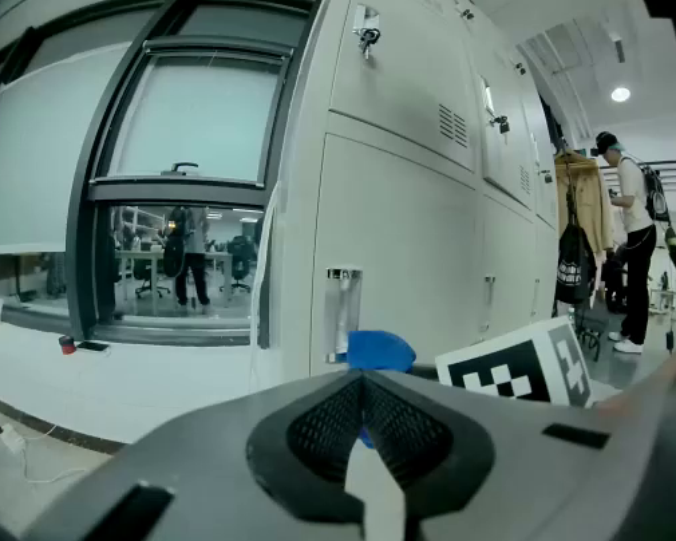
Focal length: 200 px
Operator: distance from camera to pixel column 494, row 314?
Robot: Estimated at 13.1 in.
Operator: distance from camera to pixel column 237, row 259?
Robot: Estimated at 36.4 in.
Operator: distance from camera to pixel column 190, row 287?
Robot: Estimated at 34.7 in.
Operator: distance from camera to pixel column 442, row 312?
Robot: Estimated at 10.8 in.
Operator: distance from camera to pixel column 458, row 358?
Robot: Estimated at 3.9 in.
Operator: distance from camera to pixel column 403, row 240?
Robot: Estimated at 9.4 in.
